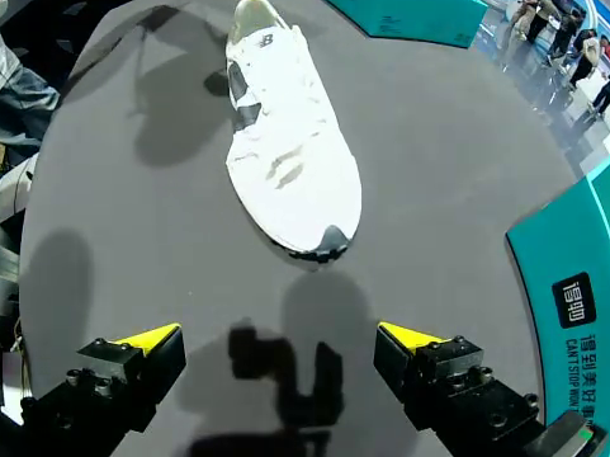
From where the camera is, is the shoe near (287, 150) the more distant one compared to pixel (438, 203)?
no
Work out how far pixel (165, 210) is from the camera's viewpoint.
0.244 m
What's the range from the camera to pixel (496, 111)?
0.364 m
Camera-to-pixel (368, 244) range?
0.247 m
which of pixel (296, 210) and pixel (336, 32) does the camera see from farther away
pixel (336, 32)
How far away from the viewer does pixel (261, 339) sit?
0.208 m
